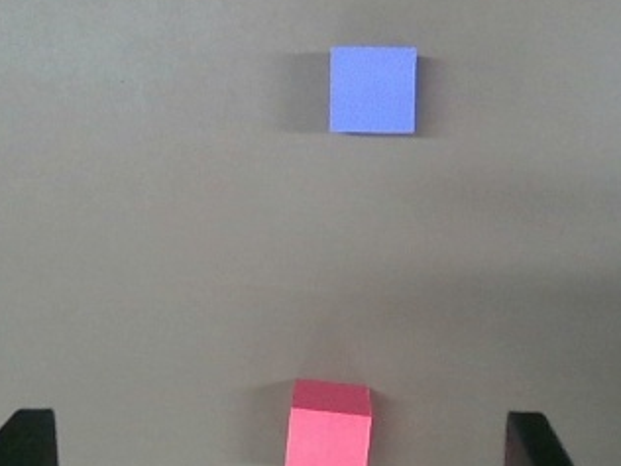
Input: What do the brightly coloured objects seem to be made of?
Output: Possibly foam or painted wood
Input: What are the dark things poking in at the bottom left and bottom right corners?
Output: Gripper fingers
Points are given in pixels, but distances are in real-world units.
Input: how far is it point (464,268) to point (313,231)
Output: From point (464,268) to point (313,231) it is 12.5cm.
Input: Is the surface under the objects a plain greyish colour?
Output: Yes, plain greyish
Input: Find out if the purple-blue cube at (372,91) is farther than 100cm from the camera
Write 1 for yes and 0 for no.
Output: 0
